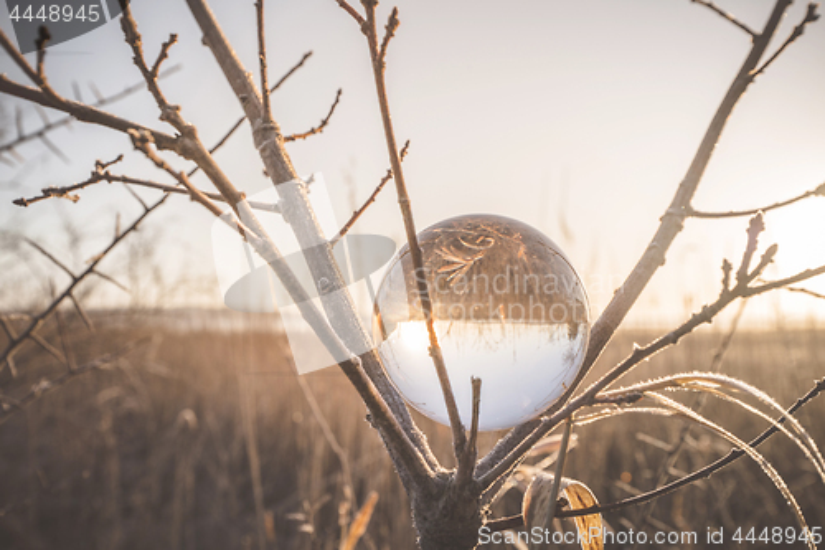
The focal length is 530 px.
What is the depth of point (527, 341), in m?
0.205
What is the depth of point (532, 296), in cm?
20.8
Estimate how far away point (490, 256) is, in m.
0.211
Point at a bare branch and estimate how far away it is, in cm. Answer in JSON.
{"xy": [126, 180], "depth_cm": 18.7}
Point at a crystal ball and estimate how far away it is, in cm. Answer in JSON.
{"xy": [484, 321], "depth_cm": 20.9}
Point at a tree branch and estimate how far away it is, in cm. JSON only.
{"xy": [474, 438], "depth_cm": 18.0}
